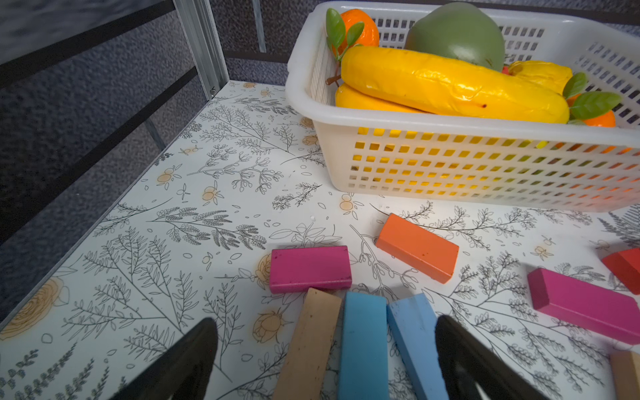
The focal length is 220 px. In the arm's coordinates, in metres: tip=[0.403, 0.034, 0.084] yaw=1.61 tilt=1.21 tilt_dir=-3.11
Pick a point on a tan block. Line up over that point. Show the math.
Tan block: pixel (312, 343)
Going straight down, the gripper lands at: (321, 353)
Error right in the image: about -0.006 m
Error up in the image: about 0.005 m
Image right, in the arm's axes = (cos(yaw), sin(yaw)) = (cos(1.61), sin(1.61)) = (-0.039, 0.999)
Image up, in the arm's axes = (-sin(yaw), cos(yaw)) = (-0.999, -0.039)
Move = error right * image right + error up * image up = -0.006 * (-0.039, 0.999) + 0.005 * (-0.999, -0.039) = (-0.005, -0.006) m
Target = tip + move = (0.403, 0.034) + (-0.005, -0.006) = (0.398, 0.028) m
Distance to move = sqrt((-0.005)^2 + (-0.006)^2) = 0.008 m
Lined up before moving (within 0.02 m)? 0.008 < 0.02, so yes
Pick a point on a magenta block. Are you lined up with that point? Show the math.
Magenta block: pixel (308, 268)
Going straight down, the gripper lands at: (321, 353)
Error right in the image: about -0.009 m
Error up in the image: about 0.049 m
Image right, in the arm's axes = (cos(yaw), sin(yaw)) = (cos(1.61), sin(1.61)) = (-0.039, 0.999)
Image up, in the arm's axes = (-sin(yaw), cos(yaw)) = (-0.999, -0.039)
Move = error right * image right + error up * image up = -0.009 * (-0.039, 0.999) + 0.049 * (-0.999, -0.039) = (-0.049, -0.011) m
Target = tip + move = (0.403, 0.034) + (-0.049, -0.011) = (0.354, 0.023) m
Distance to move = sqrt((-0.049)^2 + (-0.011)^2) = 0.050 m
Lined up (within 0.02 m)? 0.050 >= 0.02, so no
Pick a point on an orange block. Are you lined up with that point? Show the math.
Orange block: pixel (418, 247)
Going straight down, the gripper lands at: (321, 353)
Error right in the image: about 0.077 m
Error up in the image: about 0.066 m
Image right, in the arm's axes = (cos(yaw), sin(yaw)) = (cos(1.61), sin(1.61)) = (-0.039, 0.999)
Image up, in the arm's axes = (-sin(yaw), cos(yaw)) = (-0.999, -0.039)
Move = error right * image right + error up * image up = 0.077 * (-0.039, 0.999) + 0.066 * (-0.999, -0.039) = (-0.069, 0.074) m
Target = tip + move = (0.403, 0.034) + (-0.069, 0.074) = (0.334, 0.108) m
Distance to move = sqrt((-0.069)^2 + 0.074^2) = 0.101 m
Lined up (within 0.02 m)? 0.101 >= 0.02, so no
